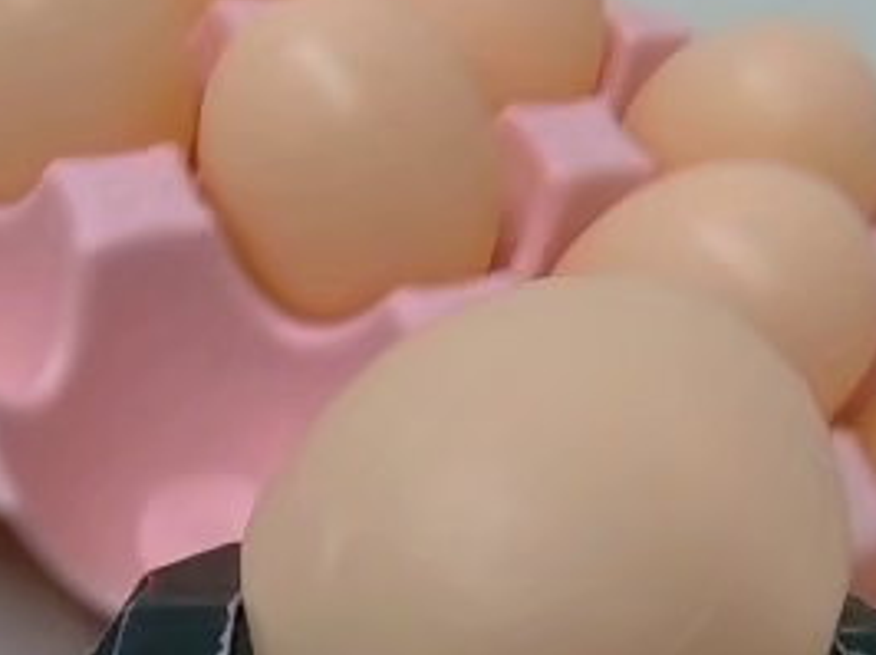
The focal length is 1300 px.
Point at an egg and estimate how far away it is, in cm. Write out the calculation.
Pixel: (548, 561)
Edge pixels: (252, 641), (848, 581)
Size in the image = sqrt((848 - 252)**2 + (641 - 581)**2) = 599 px
Physical size ~ 3.7 cm
Depth = focal length * physical size / size in the image = 1300 * 3.7 / 599 = 8.0 cm
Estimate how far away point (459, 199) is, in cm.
17.1
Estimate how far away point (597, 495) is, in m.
0.07
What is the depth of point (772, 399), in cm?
8.2
